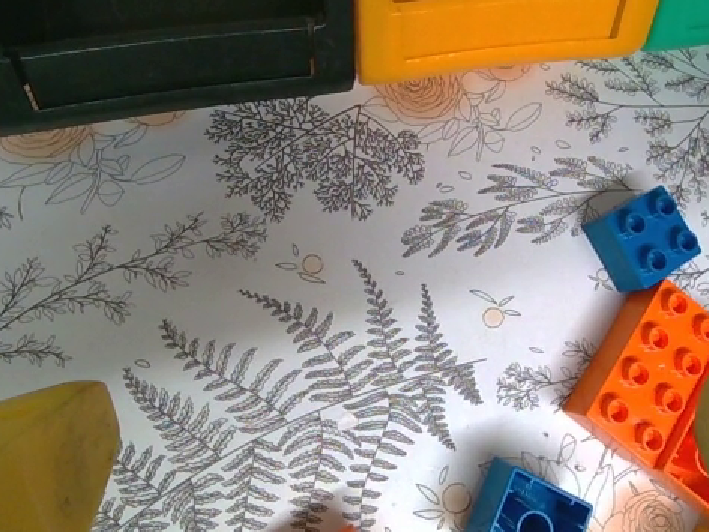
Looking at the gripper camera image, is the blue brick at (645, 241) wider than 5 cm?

No

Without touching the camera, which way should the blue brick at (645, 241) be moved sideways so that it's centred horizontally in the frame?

Left

